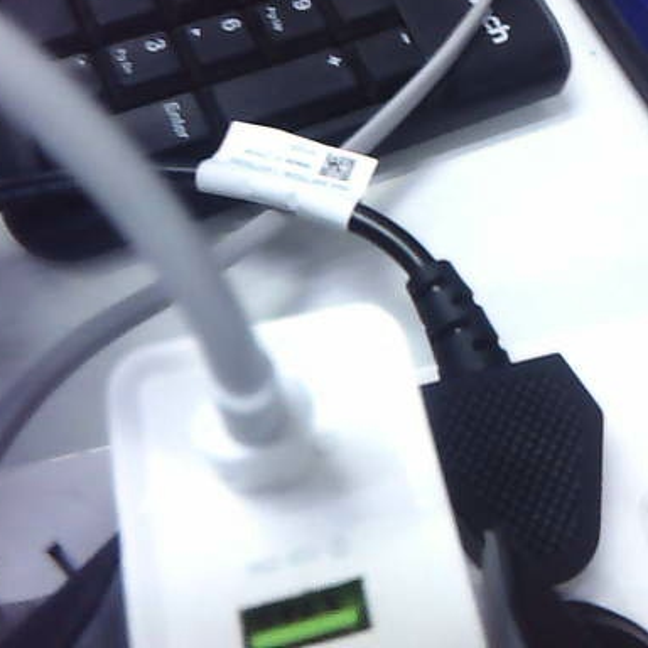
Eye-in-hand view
**Question:** Determine the left-right offset of the white charger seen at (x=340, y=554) from the fingertips.
**Answer:** right by 0.4 cm

**Question:** How close are the fingertips to the green port, distance-wise?
**Answer:** 1.8 cm

